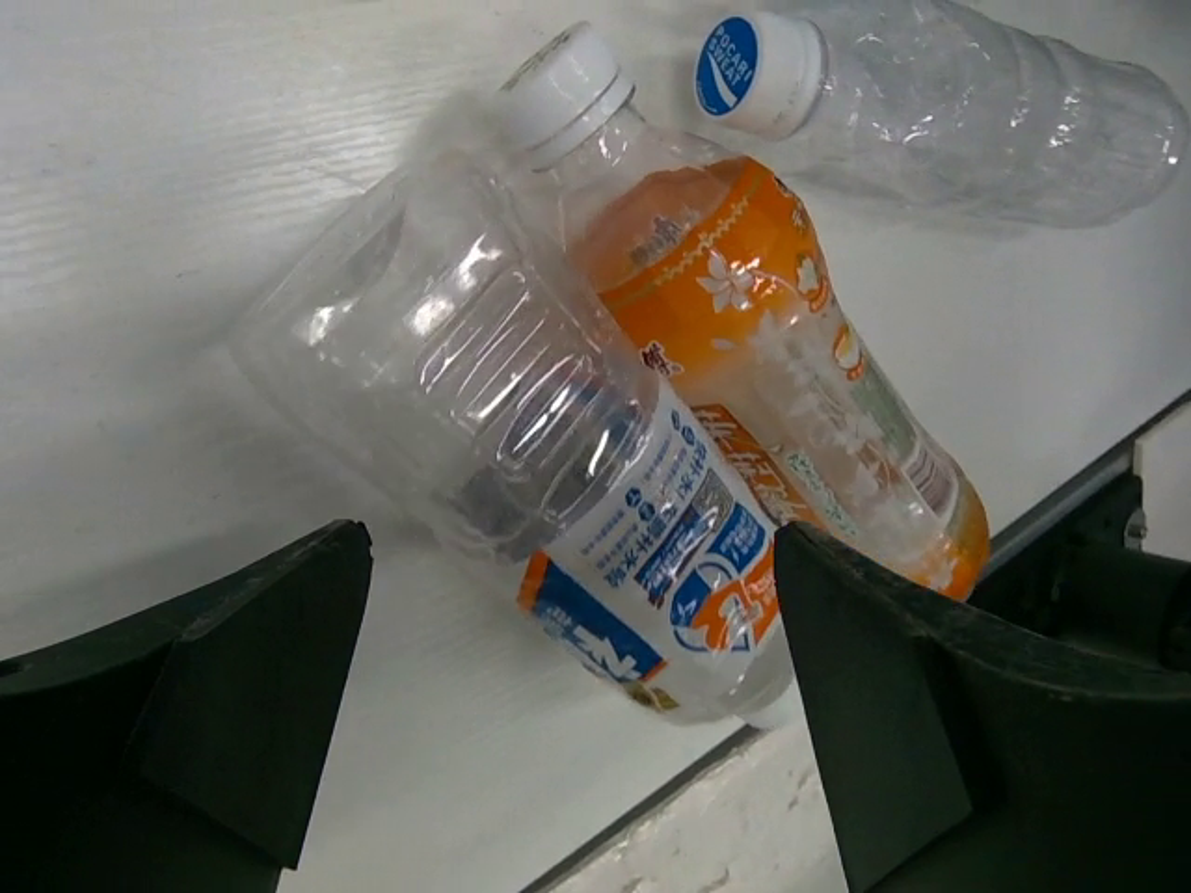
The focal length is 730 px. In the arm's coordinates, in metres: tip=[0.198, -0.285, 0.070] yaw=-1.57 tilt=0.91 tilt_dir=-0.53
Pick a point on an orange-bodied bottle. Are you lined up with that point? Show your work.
Orange-bodied bottle: pixel (784, 374)
Spot straight below the gripper: (547, 526)
Gap right in the picture ≈ 0.070 m
Gap up in the picture ≈ 0.031 m
Picture right, in the arm's axes = (cos(yaw), sin(yaw)) = (cos(-1.57), sin(-1.57)) = (0.001, -1.000)
Picture up, in the arm's axes = (-sin(yaw), cos(yaw)) = (1.000, 0.001)
Move = gap right · picture right + gap up · picture up = 0.070 · (0.001, -1.000) + 0.031 · (1.000, 0.001) = (0.031, -0.070) m
Target = tip + move = (0.198, -0.285) + (0.031, -0.070) = (0.229, -0.355) m
Length of the move = √(0.031² + (-0.070)²) = 0.077 m
Lined up (within 0.02 m)? 0.077 ≥ 0.02, so no
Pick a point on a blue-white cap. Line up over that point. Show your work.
Blue-white cap: pixel (762, 73)
Spot straight below the gripper: (547, 526)
Gap right in the picture ≈ 0.078 m
Gap up in the picture ≈ 0.113 m
Picture right, in the arm's axes = (cos(yaw), sin(yaw)) = (cos(-1.57), sin(-1.57)) = (0.001, -1.000)
Picture up, in the arm's axes = (-sin(yaw), cos(yaw)) = (1.000, 0.001)
Move = gap right · picture right + gap up · picture up = 0.078 · (0.001, -1.000) + 0.113 · (1.000, 0.001) = (0.113, -0.078) m
Target = tip + move = (0.198, -0.285) + (0.113, -0.078) = (0.311, -0.363) m
Length of the move = √(0.113² + (-0.078)²) = 0.137 m
Lined up before the move (within 0.02 m)? 0.137 ≥ 0.02, so no
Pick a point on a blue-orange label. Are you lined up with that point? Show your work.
Blue-orange label: pixel (674, 531)
Spot straight below the gripper: (547, 526)
Gap right in the picture ≈ 0.029 m
Gap up in the picture ≈ -0.004 m
Picture right, in the arm's axes = (cos(yaw), sin(yaw)) = (cos(-1.57), sin(-1.57)) = (0.001, -1.000)
Picture up, in the arm's axes = (-sin(yaw), cos(yaw)) = (1.000, 0.001)
Move = gap right · picture right + gap up · picture up = 0.029 · (0.001, -1.000) + (-0.004) · (1.000, 0.001) = (-0.004, -0.029) m
Target = tip + move = (0.198, -0.285) + (-0.004, -0.029) = (0.194, -0.314) m
Length of the move = √((-0.004)² + (-0.029)²) = 0.029 m
Lined up (within 0.02 m)? 0.029 ≥ 0.02, so no
